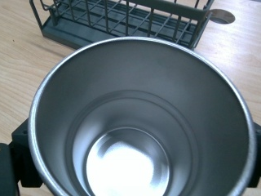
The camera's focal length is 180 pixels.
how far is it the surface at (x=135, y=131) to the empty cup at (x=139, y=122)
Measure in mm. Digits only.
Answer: 8
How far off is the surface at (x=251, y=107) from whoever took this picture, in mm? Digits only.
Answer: 223
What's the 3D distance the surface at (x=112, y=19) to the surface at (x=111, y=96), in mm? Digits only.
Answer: 231
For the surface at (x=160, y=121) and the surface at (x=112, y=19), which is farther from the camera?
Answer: surface at (x=112, y=19)
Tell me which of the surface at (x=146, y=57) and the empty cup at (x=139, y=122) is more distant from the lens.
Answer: empty cup at (x=139, y=122)
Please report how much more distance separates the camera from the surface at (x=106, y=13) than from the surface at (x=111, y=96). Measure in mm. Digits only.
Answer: 147
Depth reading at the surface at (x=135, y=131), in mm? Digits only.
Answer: 113
